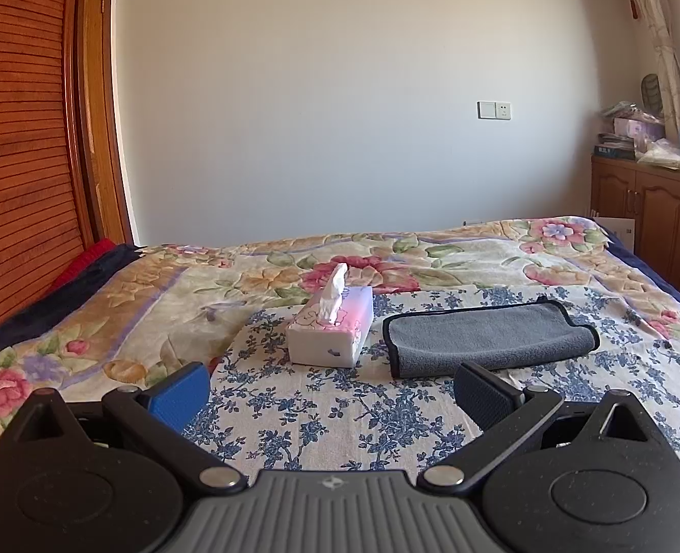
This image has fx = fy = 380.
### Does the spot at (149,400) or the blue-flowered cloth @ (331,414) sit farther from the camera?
blue-flowered cloth @ (331,414)

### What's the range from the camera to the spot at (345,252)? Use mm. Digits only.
996

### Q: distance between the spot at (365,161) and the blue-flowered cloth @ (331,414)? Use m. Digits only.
1.506

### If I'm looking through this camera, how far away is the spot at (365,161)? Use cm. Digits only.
172.8

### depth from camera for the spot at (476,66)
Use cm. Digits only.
153.0

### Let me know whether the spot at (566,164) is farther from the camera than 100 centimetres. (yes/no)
yes

